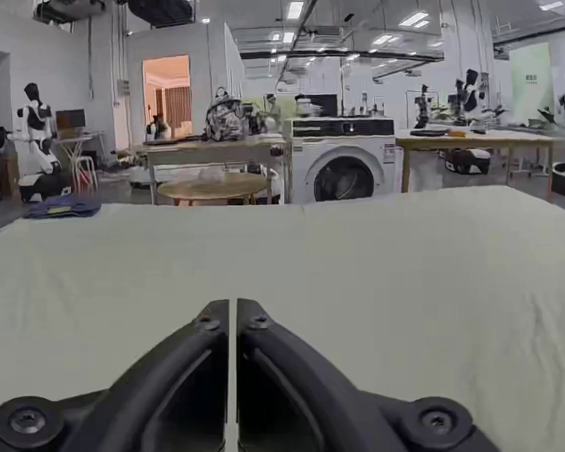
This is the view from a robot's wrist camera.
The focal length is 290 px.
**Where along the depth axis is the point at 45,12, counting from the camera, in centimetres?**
about 309.3 cm

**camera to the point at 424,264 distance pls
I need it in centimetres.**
about 60.4 cm

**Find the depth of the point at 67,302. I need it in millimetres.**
about 421 mm

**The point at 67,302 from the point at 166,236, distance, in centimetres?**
about 35.0 cm

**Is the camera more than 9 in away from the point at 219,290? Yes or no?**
yes

